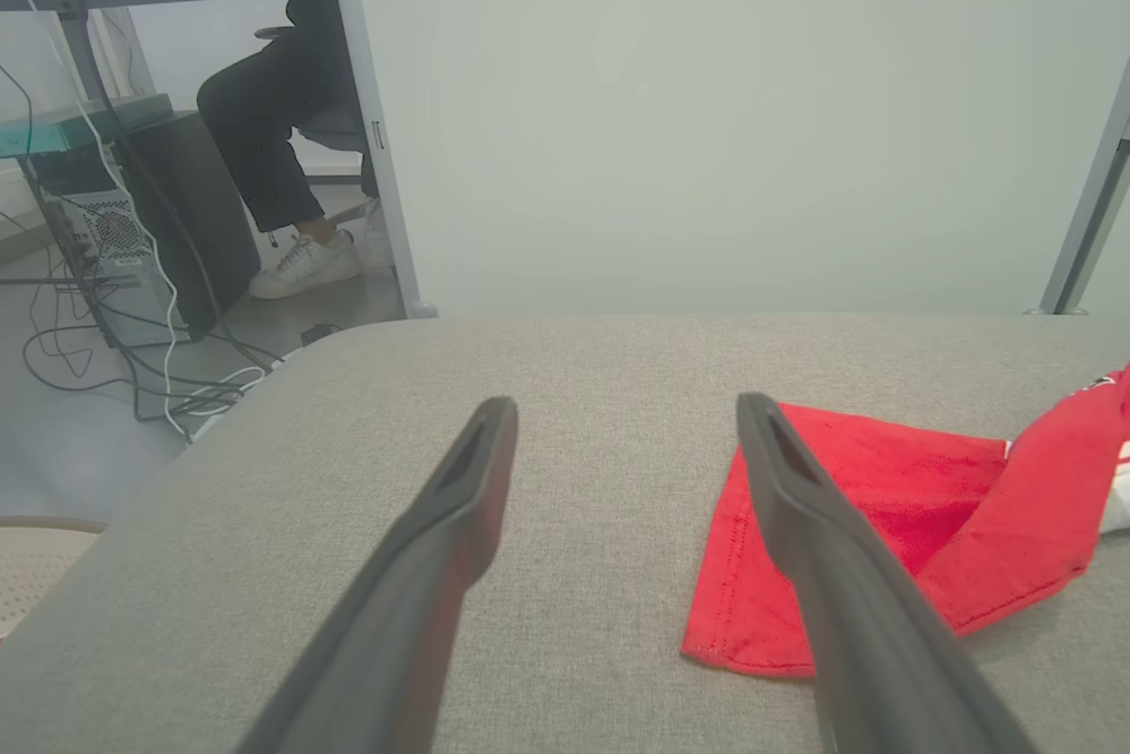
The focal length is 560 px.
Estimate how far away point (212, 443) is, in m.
0.389
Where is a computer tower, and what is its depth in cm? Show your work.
Position in the image: (181, 174)
Edges: (69, 261), (242, 205)
Apparent span = √((242 - 69)² + (261 - 205)²) = 182 px
Actual span ≈ 41.4 cm
Distance = focal length · actual span / apparent span = 560 · 41.4 / 182 = 127.4 cm
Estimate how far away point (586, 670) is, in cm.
23.3
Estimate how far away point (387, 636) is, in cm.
6.0
